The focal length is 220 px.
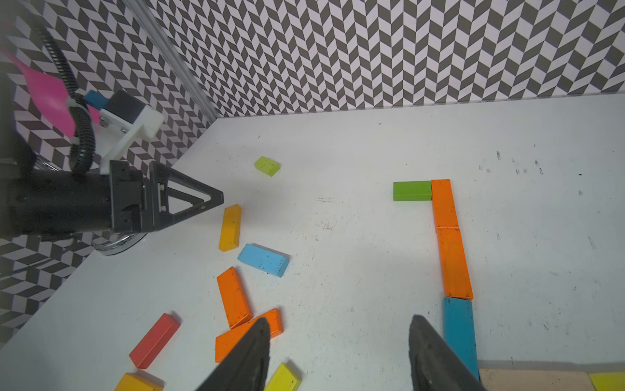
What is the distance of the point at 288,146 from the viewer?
1.784 feet

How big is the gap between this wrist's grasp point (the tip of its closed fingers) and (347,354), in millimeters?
198

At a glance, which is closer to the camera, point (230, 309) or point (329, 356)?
point (329, 356)

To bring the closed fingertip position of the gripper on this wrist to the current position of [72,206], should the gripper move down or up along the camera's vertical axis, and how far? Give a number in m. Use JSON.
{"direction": "up", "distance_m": 0.048}

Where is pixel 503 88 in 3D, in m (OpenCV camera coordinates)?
(0.366, -0.221, 0.450)

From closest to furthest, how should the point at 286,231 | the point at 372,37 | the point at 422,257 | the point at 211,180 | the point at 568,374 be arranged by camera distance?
the point at 568,374 → the point at 422,257 → the point at 286,231 → the point at 372,37 → the point at 211,180

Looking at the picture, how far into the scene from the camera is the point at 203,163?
0.601m

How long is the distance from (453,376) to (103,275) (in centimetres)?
62.1

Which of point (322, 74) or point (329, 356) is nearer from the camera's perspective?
point (329, 356)

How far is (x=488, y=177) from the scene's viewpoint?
0.351m

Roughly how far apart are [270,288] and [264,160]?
0.293 m

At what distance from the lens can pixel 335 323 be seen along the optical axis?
279 millimetres

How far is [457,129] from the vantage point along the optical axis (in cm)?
43.1

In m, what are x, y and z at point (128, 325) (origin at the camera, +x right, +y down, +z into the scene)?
(-0.321, 0.185, 0.354)

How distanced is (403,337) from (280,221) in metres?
0.255

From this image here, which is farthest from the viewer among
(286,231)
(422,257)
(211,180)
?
(211,180)

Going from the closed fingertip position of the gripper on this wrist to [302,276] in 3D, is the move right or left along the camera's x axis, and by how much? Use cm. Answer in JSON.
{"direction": "left", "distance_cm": 3.9}

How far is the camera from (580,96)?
16.32 inches

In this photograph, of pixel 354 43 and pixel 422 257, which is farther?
pixel 354 43

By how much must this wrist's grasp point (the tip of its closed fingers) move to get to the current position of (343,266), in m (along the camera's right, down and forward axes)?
(0.022, 0.036, 0.227)

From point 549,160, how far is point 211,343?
0.565 metres

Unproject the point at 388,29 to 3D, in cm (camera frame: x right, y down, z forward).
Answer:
(12.7, -32.8, 44.2)

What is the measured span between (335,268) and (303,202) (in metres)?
0.143

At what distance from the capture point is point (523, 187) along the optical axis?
324 millimetres

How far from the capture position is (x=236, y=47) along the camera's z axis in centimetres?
56.5

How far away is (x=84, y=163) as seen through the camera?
199mm

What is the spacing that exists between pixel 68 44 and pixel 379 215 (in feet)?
2.480
